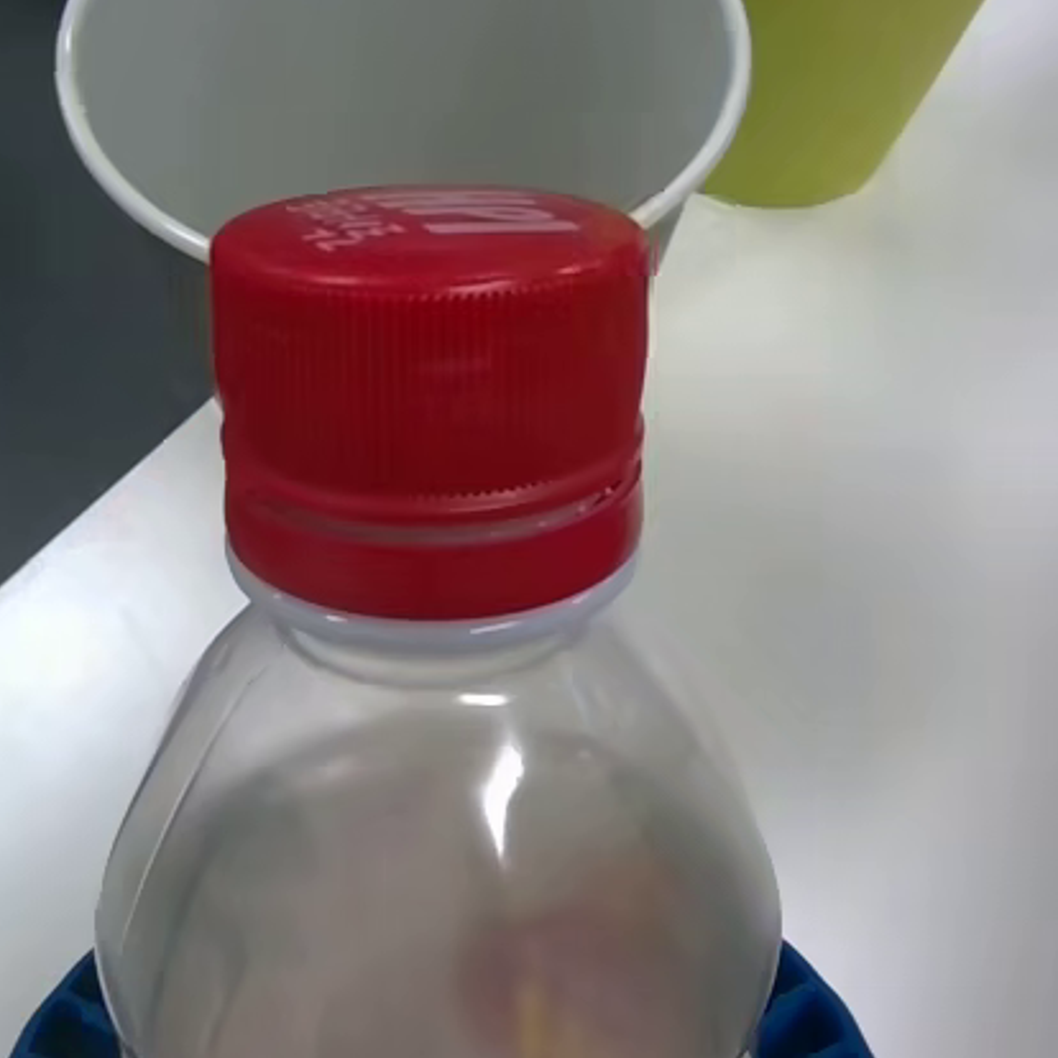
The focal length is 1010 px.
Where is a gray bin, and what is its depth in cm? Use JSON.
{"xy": [402, 70], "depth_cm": 41.6}
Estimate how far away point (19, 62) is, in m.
1.753
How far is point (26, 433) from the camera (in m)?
1.422
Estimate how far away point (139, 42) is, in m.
0.334
